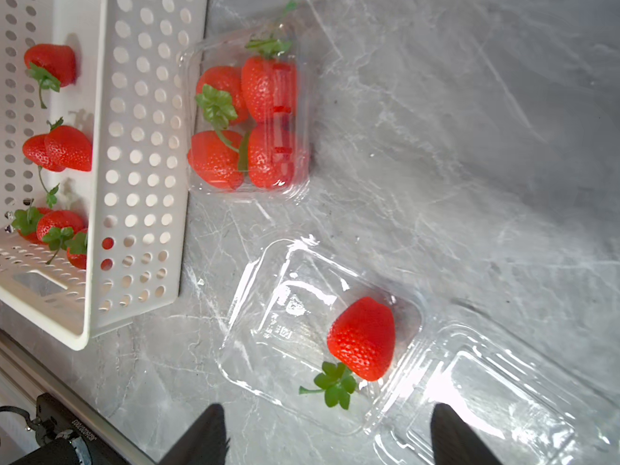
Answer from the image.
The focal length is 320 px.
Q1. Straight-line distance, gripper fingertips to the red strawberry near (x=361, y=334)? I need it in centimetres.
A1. 8.5

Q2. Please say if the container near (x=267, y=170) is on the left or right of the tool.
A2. left

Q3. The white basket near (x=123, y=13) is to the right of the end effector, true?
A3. No

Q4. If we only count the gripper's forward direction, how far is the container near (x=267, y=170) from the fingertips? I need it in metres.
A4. 0.131

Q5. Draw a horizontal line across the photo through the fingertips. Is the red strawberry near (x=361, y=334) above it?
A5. Yes

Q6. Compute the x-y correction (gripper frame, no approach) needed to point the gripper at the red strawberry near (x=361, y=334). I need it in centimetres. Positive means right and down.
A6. (1.7, 3.6)

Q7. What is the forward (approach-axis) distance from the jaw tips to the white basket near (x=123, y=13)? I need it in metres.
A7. 0.176

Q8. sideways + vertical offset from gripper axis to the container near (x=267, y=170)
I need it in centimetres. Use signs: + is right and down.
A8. (-4.0, -3.7)

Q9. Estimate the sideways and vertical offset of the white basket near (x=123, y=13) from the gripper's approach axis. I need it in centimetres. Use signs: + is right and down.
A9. (-13.3, -11.9)

